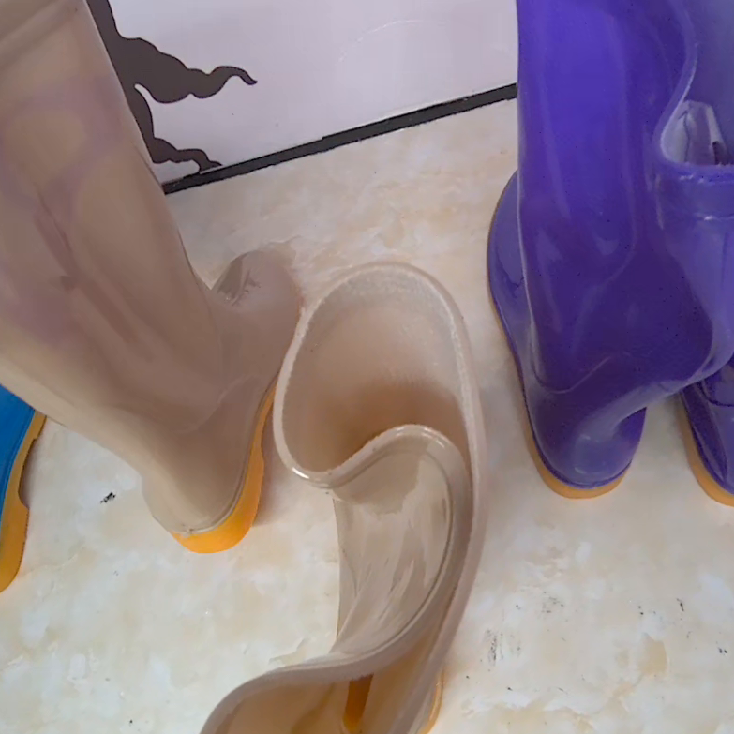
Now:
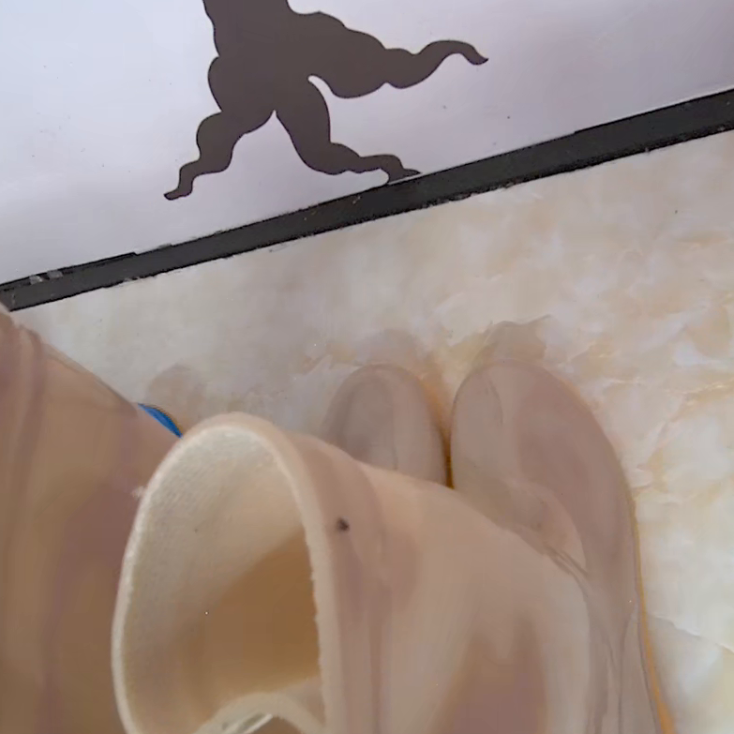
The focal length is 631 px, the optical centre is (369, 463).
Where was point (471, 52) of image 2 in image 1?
[244, 75]
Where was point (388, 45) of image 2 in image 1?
[189, 66]
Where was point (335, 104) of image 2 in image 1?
[155, 107]
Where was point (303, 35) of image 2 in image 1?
[130, 54]
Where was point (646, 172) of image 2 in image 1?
[358, 151]
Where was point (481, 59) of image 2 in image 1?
[252, 81]
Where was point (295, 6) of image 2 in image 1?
[122, 32]
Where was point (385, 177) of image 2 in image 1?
[196, 167]
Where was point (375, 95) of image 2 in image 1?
[183, 102]
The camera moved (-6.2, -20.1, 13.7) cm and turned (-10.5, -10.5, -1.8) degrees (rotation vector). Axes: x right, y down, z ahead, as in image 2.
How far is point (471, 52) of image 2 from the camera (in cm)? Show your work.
In image 1: (244, 75)
Lens distortion: small, but non-square pixels can throw off triangulation
Depth by eye ≈ 37.4 cm
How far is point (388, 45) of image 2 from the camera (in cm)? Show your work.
In image 1: (189, 66)
Lens distortion: small, but non-square pixels can throw off triangulation
Depth by eye ≈ 37.2 cm
